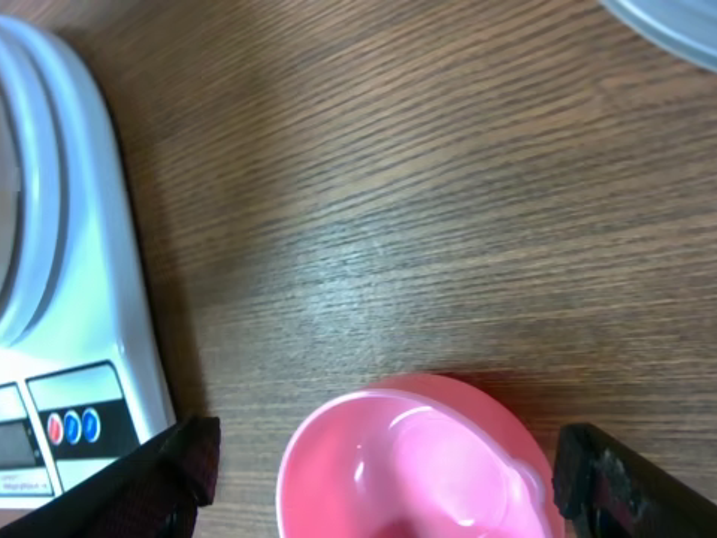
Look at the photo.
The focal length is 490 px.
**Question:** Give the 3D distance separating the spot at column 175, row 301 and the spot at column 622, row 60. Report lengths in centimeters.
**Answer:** It's about 17.5 centimetres.

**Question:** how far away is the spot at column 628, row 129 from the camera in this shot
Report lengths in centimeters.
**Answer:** Its depth is about 11.2 centimetres.

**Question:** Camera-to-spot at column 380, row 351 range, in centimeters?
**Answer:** About 15.2 centimetres.

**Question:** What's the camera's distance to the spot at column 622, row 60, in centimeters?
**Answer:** About 11.2 centimetres from the camera.

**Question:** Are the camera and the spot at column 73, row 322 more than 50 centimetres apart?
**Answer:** Nope

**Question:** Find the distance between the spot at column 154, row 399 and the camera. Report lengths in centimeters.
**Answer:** I'd estimate 18.7 centimetres.

